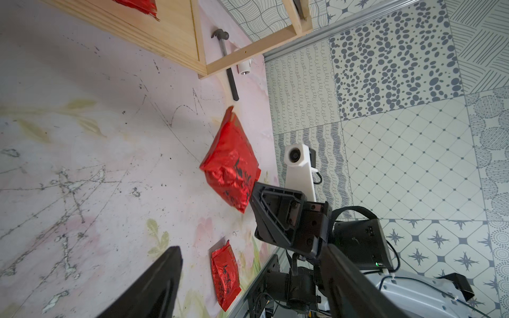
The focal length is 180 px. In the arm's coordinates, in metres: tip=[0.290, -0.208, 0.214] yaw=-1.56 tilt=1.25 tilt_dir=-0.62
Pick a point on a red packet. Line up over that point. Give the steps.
Red packet: at (228, 166)
Going straight down, the gripper lands at: (85, 246)
Gap right in the image ≈ 0.004 m
Gap up in the image ≈ 0.052 m
Image right, in the arm's axes = (cos(yaw), sin(yaw)) = (cos(-1.56), sin(-1.56)) = (0.011, -1.000)
Image up, in the arm's axes = (-sin(yaw), cos(yaw)) = (1.000, 0.011)
Move = gap right × image right + gap up × image up = 0.004 × (0.011, -1.000) + 0.052 × (1.000, 0.011) = (0.052, -0.003) m
Goal = tip + move = (0.290, -0.208) + (0.052, -0.003) = (0.342, -0.211) m
Length of the move = √(0.052² + (-0.003)²) = 0.052 m
Lined up already (within 0.02 m)? 0.052 ≥ 0.02, so no
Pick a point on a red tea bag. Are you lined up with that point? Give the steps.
Red tea bag: at (225, 269)
Going straight down, the gripper lands at: (85, 246)
Gap right in the image ≈ 0.224 m
Gap up in the image ≈ -0.046 m
Image right, in the arm's axes = (cos(yaw), sin(yaw)) = (cos(-1.56), sin(-1.56)) = (0.011, -1.000)
Image up, in the arm's axes = (-sin(yaw), cos(yaw)) = (1.000, 0.011)
Move = gap right × image right + gap up × image up = 0.224 × (0.011, -1.000) + (-0.046) × (1.000, 0.011) = (-0.044, -0.225) m
Goal = tip + move = (0.290, -0.208) + (-0.044, -0.225) = (0.246, -0.433) m
Length of the move = √((-0.044)² + (-0.225)²) = 0.229 m
Lined up (within 0.02 m)? 0.229 ≥ 0.02, so no
